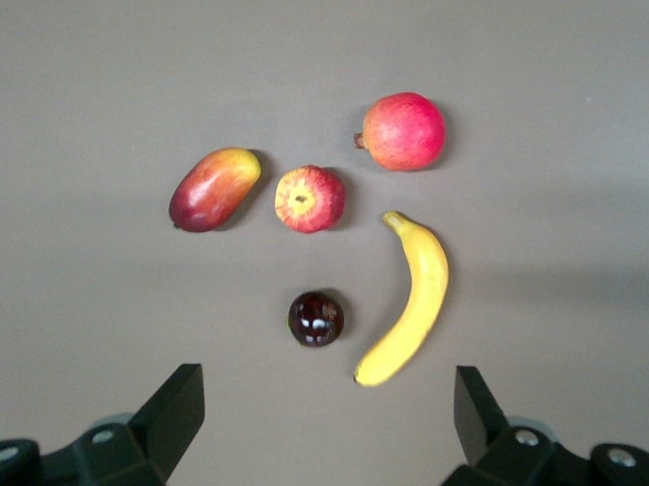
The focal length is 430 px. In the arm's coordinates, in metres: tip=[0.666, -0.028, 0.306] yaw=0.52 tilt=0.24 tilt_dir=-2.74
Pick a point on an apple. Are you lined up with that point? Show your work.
Apple: at (309, 198)
Going straight down, the gripper lands at: (409, 271)
Gap right in the picture ~ -0.091 m
Gap up in the picture ~ 0.075 m
Picture right, in the arm's axes = (cos(yaw), sin(yaw)) = (cos(0.52), sin(0.52)) = (0.868, 0.497)
Picture up, in the arm's axes = (-sin(yaw), cos(yaw)) = (-0.497, 0.868)
Move = gap right * picture right + gap up * picture up = -0.091 * (0.868, 0.497) + 0.075 * (-0.497, 0.868) = (-0.116, 0.020) m
Target = tip + move = (0.666, -0.028) + (-0.116, 0.020) = (0.550, -0.008) m
Distance to move = sqrt((-0.116)**2 + 0.020**2) = 0.118 m
Lined up (within 0.02 m)? 0.118 >= 0.02, so no
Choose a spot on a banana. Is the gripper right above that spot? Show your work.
Banana: at (413, 299)
Going straight down, the gripper lands at: (409, 271)
Gap right in the picture ~ 0.003 m
Gap up in the picture ~ -0.028 m
Picture right, in the arm's axes = (cos(yaw), sin(yaw)) = (cos(0.52), sin(0.52)) = (0.868, 0.497)
Picture up, in the arm's axes = (-sin(yaw), cos(yaw)) = (-0.497, 0.868)
Move = gap right * picture right + gap up * picture up = 0.003 * (0.868, 0.497) + (-0.028) * (-0.497, 0.868) = (0.017, -0.023) m
Target = tip + move = (0.666, -0.028) + (0.017, -0.023) = (0.683, -0.051) m
Distance to move = sqrt(0.017**2 + (-0.023)**2) = 0.029 m
Lined up (within 0.02 m)? 0.029 >= 0.02, so no
